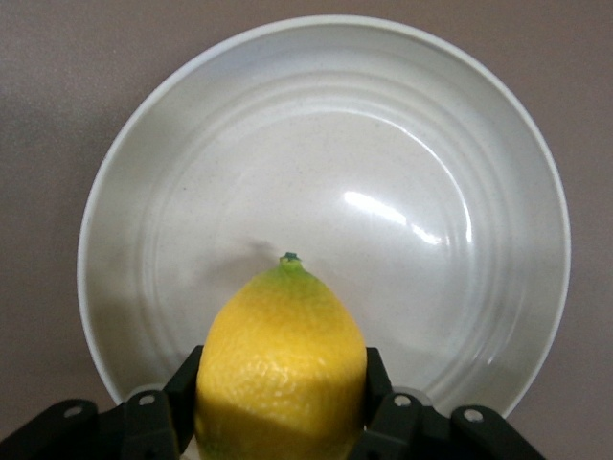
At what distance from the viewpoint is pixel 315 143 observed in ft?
0.499

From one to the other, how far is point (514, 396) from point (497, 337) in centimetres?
2.7

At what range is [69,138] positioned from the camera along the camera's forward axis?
14.7 cm

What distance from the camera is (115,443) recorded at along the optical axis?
10.2cm

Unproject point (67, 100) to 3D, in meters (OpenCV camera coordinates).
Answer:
(-0.095, -0.053, 0.145)

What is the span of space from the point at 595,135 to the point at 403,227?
110 mm

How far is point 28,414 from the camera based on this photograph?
160 millimetres

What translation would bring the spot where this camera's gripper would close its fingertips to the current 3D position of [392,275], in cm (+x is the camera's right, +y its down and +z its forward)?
(4.7, -4.4, 0.3)

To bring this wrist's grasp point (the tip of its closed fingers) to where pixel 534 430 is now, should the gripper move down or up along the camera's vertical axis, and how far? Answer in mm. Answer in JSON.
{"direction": "down", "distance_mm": 45}

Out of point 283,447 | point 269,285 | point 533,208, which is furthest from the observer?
point 533,208

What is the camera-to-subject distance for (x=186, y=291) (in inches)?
5.97

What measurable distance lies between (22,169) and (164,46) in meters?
0.074

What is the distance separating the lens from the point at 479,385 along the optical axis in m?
0.174

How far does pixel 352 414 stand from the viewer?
0.118 metres

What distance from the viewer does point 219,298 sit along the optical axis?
156 mm

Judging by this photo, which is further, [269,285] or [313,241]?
[313,241]

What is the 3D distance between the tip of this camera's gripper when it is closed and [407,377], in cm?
5.8

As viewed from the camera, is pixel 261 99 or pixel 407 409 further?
pixel 261 99

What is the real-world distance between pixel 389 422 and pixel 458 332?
0.088 m

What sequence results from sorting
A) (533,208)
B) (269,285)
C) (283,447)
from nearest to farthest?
(283,447), (269,285), (533,208)

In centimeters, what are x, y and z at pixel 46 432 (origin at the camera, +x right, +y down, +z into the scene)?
(-6.8, 5.1, 9.5)

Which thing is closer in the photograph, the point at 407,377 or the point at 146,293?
the point at 146,293

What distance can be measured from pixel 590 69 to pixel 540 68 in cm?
2.6

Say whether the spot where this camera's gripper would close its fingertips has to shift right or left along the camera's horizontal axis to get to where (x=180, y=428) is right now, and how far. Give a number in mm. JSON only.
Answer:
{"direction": "left", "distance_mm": 30}

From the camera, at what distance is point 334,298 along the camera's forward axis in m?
0.138

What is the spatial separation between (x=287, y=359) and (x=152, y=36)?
13.3cm

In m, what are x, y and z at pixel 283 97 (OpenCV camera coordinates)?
(-0.010, -0.053, 0.143)
